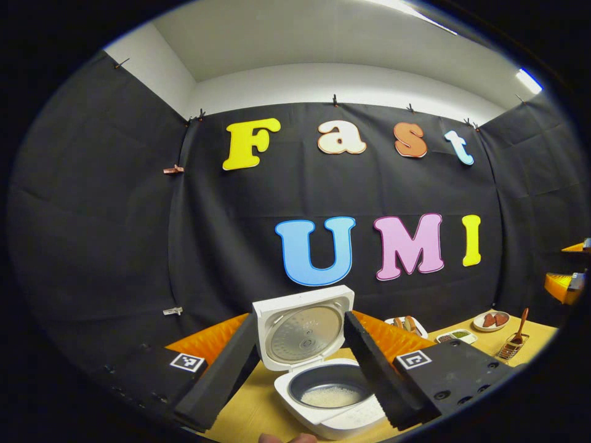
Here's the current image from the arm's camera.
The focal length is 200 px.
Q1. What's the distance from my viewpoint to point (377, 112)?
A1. roughly 0.89 meters

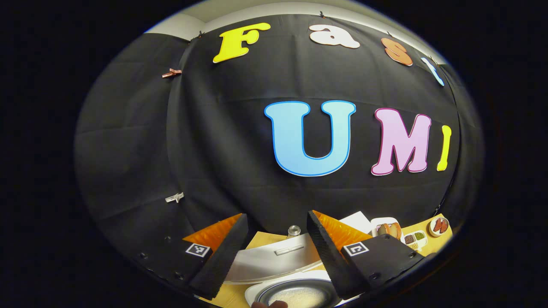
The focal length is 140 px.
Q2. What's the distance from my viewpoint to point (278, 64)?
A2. roughly 0.42 meters

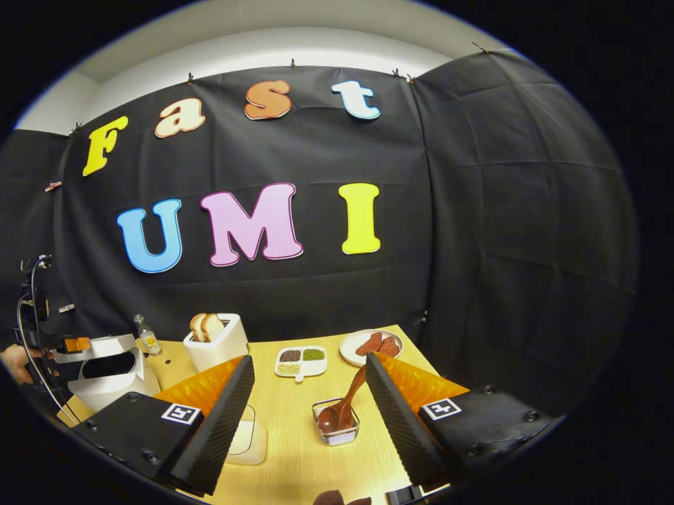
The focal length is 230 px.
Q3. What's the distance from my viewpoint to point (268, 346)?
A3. roughly 0.71 meters

